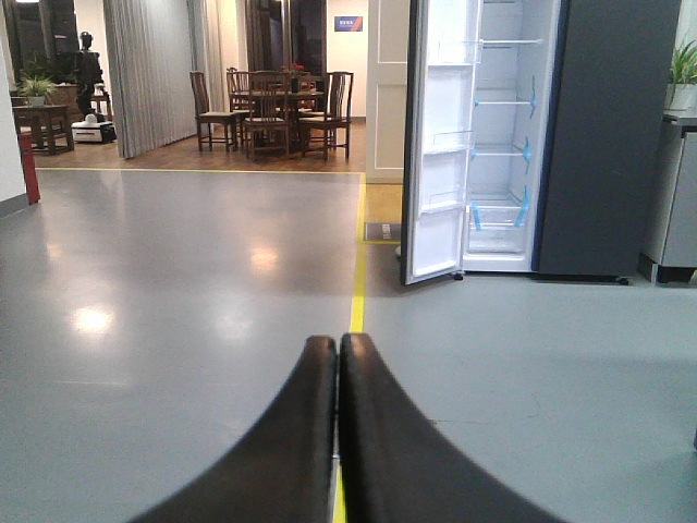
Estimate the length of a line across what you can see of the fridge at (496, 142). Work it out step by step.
True size ≈ 116.8 cm
Edges: (405, 142), (657, 142)
Size in pixels = 657 - 405 = 252 px
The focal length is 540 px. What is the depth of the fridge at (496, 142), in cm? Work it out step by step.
Distance = focal length × true size / size in pixels = 540 × 116.8 / 252 = 250.3 cm
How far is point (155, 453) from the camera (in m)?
1.495
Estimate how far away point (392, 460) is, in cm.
7.1
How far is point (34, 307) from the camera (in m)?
2.418
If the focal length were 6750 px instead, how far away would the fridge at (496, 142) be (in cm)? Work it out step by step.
Distance = focal length × true size / size in pixels = 6750 × 116.8 / 252 = 3128.6 cm
